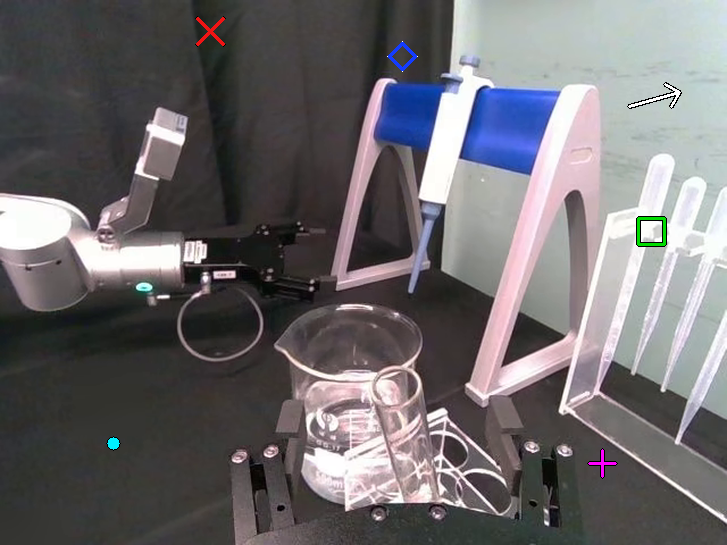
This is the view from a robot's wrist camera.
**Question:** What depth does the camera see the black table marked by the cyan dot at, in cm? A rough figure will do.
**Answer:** 37

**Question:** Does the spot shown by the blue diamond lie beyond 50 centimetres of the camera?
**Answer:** yes

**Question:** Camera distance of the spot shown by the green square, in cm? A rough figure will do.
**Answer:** 32

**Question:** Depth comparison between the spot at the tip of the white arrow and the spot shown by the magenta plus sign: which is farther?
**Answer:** spot at the tip of the white arrow

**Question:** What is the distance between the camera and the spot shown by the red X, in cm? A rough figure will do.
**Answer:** 75

